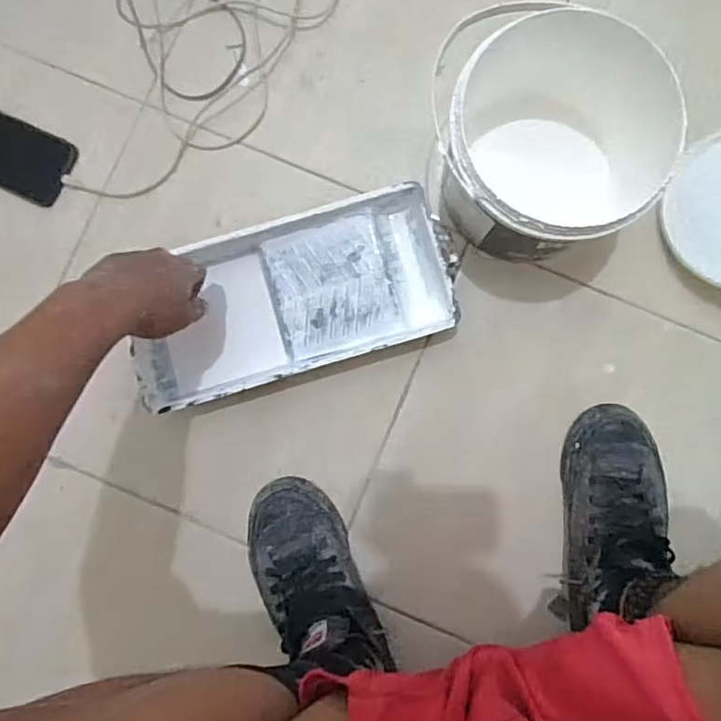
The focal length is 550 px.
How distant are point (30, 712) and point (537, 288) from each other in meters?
0.523

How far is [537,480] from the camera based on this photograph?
61.0 centimetres

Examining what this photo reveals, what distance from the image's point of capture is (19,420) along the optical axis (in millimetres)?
319

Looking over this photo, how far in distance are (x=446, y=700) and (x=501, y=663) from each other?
59 mm

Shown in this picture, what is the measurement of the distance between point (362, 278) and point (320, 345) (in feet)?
0.270

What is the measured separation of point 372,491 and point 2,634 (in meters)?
0.366

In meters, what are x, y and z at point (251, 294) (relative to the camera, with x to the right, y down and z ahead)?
(-0.117, -0.077, 0.622)

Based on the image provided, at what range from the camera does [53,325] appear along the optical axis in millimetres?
368

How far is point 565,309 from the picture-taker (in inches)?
23.56

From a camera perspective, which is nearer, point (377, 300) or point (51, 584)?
point (377, 300)

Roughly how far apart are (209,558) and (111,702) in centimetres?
35.8

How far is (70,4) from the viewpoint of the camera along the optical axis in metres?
0.694

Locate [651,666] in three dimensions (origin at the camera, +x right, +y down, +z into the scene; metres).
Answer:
(0.167, 0.172, 0.324)

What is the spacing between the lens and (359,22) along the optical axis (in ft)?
1.937

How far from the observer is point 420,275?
608 millimetres

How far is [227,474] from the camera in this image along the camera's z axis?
665 mm

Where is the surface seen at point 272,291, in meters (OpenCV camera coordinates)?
(-0.091, -0.077, 0.600)

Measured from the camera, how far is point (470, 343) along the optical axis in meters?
0.610

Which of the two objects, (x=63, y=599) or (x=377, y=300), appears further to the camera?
(x=63, y=599)

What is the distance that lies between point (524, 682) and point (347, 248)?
0.406 m
